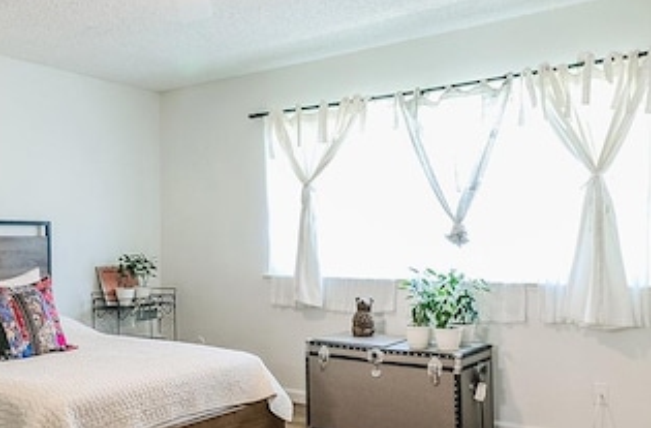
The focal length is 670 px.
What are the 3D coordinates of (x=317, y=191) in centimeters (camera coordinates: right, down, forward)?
(-8, -15, 493)

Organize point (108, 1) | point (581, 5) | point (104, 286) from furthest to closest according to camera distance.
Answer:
point (104, 286) > point (581, 5) > point (108, 1)

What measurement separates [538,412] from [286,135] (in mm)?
2485

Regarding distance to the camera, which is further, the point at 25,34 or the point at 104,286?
the point at 104,286

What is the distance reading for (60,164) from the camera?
4.79 m

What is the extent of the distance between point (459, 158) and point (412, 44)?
2.74ft

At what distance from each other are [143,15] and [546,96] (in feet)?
7.65

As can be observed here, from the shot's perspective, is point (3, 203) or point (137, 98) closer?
point (3, 203)

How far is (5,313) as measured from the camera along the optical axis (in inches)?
127

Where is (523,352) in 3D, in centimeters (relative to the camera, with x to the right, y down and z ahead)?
(116, 85, 426)

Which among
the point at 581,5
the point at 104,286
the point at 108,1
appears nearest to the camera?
the point at 108,1

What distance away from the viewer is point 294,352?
16.4 ft

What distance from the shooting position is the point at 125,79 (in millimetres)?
5253

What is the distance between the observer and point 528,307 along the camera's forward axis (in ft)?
14.0

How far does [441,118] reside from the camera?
15.0 ft

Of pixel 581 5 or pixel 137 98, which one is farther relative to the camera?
pixel 137 98

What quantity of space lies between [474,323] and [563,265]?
589 mm

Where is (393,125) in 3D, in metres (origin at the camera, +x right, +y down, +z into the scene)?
(0.42, -0.57, 4.71)

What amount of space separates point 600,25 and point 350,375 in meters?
2.39

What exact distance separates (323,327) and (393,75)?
179cm

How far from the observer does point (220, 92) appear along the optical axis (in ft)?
17.9

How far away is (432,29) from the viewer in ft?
14.9

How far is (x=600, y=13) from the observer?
13.7 feet
